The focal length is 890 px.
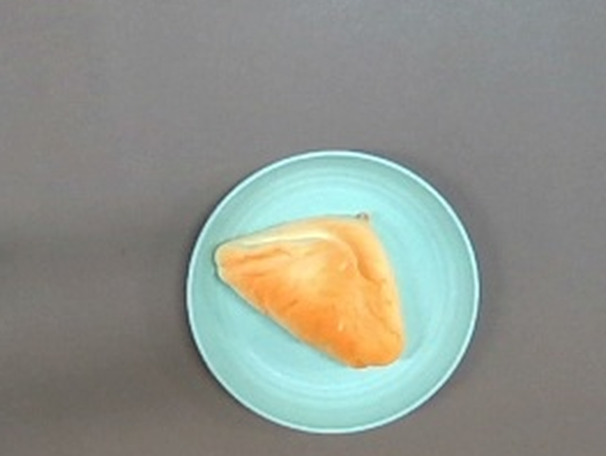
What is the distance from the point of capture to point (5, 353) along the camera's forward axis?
0.636 meters

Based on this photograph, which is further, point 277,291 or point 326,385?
point 326,385

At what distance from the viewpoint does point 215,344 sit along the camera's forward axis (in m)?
0.621

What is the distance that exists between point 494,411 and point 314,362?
0.450 ft

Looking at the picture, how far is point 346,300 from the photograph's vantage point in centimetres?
59.2

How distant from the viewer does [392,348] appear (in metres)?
0.612

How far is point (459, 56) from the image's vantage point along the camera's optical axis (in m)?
0.606

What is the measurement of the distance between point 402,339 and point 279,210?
0.122 metres

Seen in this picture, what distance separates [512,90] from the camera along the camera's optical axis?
611mm

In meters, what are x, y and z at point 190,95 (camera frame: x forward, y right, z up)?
(0.607, -0.078, 0.090)

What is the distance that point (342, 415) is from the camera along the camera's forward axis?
24.90 inches

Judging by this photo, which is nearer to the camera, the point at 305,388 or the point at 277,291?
the point at 277,291

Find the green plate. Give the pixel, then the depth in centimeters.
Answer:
[434, 293], 62.2 centimeters

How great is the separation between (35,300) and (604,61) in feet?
1.406

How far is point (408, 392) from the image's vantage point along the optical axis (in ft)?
2.069

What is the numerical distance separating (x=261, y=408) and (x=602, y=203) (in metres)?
0.278

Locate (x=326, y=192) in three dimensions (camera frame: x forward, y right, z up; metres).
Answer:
(0.610, 0.015, 0.024)

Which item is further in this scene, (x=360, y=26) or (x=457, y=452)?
(x=457, y=452)
